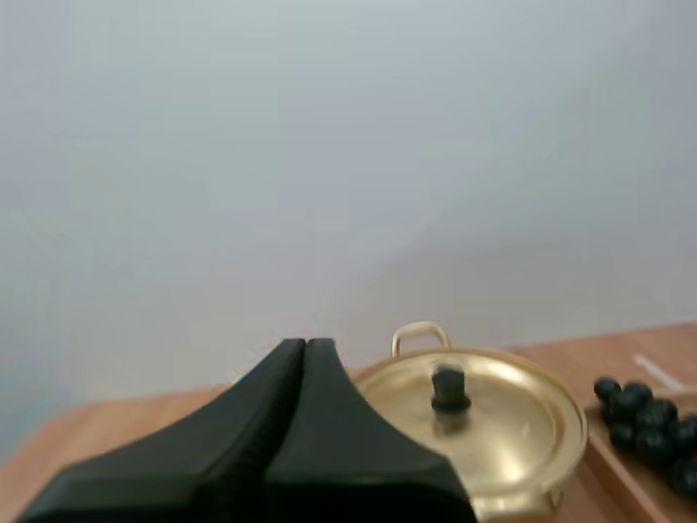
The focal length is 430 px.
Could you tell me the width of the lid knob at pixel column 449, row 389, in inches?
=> Close to 0.8 inches.
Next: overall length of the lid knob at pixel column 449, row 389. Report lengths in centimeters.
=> Maybe 3.1 centimeters.
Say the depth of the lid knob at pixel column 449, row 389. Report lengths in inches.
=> Approximately 11.2 inches.
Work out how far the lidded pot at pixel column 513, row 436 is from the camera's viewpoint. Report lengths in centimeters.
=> I'd estimate 26.5 centimeters.
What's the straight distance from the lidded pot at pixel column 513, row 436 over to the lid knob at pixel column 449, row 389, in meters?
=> Looks like 0.048 meters.
